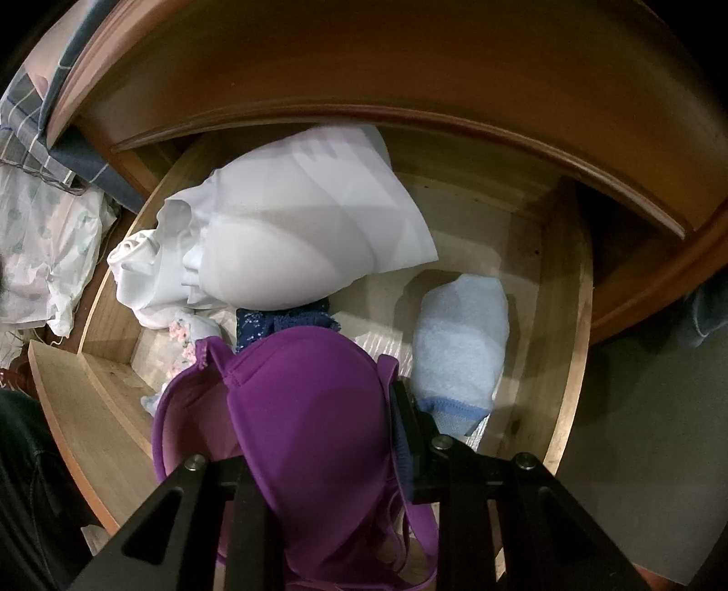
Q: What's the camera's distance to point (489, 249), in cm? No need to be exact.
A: Estimated at 21 centimeters.
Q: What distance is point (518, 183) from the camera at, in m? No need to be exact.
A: Approximately 0.19 meters.
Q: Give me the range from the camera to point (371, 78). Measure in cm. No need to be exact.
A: Somewhere near 7 centimeters.
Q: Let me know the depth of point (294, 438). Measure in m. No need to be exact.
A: Somewhere near 0.07 meters.
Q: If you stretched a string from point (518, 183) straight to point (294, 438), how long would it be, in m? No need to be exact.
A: It's about 0.24 meters.
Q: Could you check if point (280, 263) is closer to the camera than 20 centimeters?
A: yes
